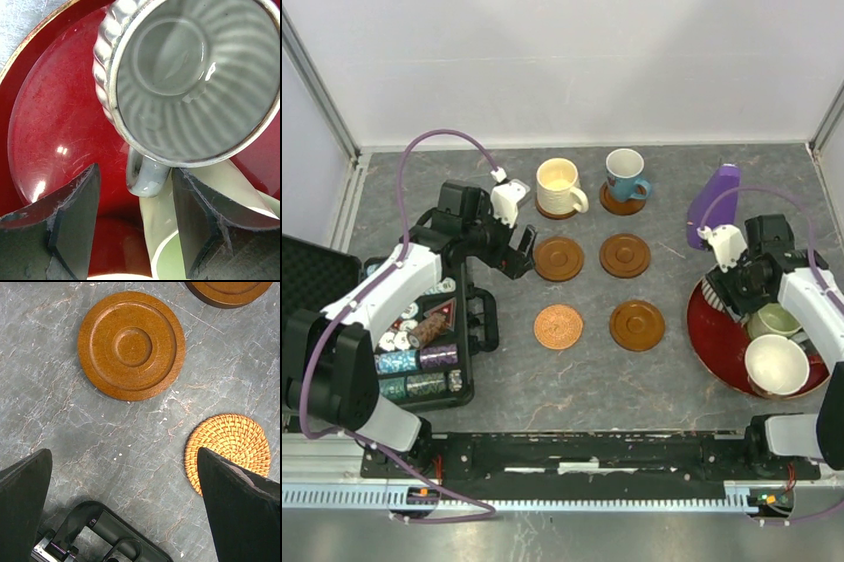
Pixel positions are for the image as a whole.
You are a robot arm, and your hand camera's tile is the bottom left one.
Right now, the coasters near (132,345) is 146mm from the gripper tips.
